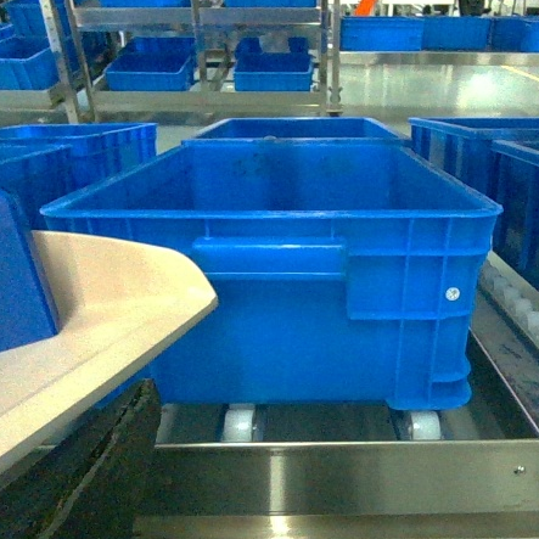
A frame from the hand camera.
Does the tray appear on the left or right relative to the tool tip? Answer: left
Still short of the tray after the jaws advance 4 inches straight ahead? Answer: yes
